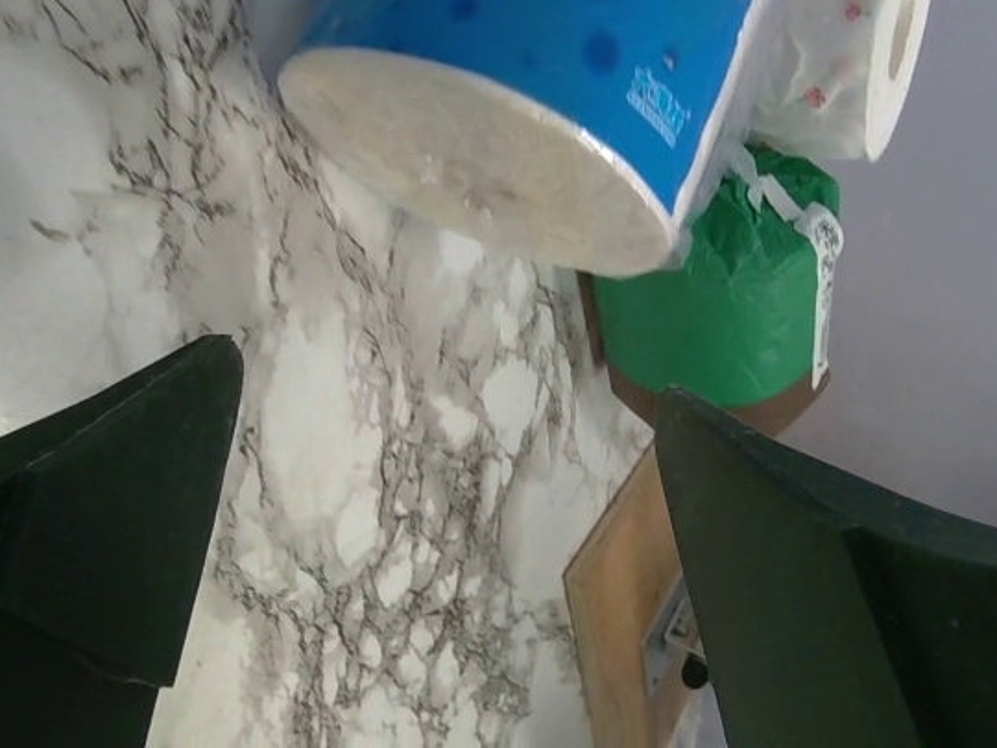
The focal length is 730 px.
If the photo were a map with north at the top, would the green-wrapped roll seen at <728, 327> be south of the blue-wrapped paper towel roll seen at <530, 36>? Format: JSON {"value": "yes"}
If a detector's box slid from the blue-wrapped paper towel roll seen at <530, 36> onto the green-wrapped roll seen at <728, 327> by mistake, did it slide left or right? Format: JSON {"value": "right"}
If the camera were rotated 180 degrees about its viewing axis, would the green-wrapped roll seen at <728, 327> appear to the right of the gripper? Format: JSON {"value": "no"}
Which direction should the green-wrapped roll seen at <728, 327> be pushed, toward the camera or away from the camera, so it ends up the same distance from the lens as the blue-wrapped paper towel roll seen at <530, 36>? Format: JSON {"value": "toward the camera"}
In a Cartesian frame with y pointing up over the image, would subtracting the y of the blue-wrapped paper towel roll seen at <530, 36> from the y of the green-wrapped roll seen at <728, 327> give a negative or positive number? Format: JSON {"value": "negative"}
